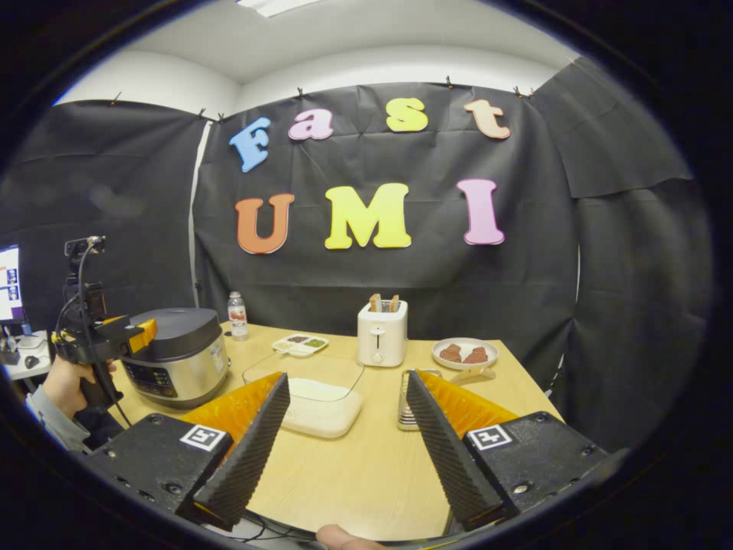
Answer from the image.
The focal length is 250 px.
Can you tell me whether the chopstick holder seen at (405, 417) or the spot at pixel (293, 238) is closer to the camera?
In the depth comparison of the chopstick holder seen at (405, 417) and the spot at pixel (293, 238), the closer one is the chopstick holder seen at (405, 417).
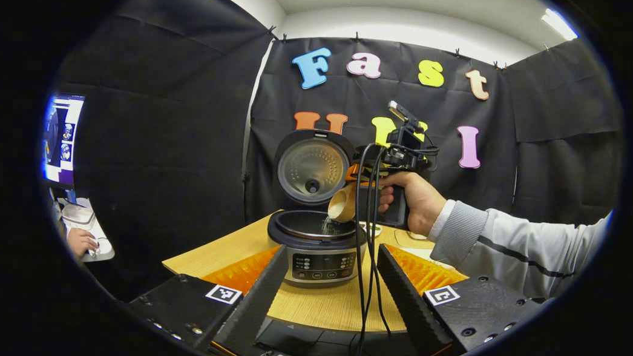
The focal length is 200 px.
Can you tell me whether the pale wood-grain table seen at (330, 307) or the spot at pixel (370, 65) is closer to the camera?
In the depth comparison of the pale wood-grain table seen at (330, 307) and the spot at pixel (370, 65), the closer one is the pale wood-grain table seen at (330, 307).
